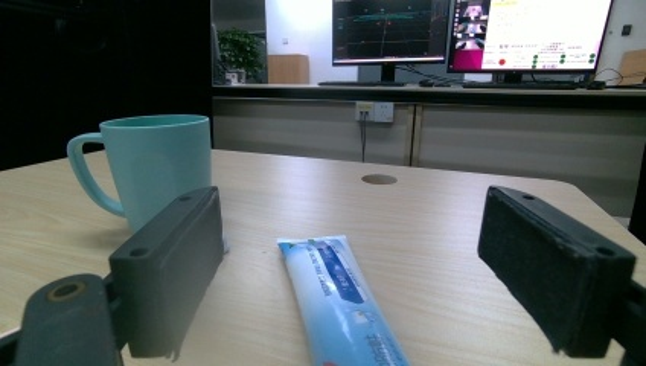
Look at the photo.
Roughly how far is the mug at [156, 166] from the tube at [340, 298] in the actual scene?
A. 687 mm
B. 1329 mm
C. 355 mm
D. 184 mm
D
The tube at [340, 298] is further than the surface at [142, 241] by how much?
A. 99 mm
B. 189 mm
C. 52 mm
A
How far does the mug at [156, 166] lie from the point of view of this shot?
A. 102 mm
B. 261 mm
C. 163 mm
B
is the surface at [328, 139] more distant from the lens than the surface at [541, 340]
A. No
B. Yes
B
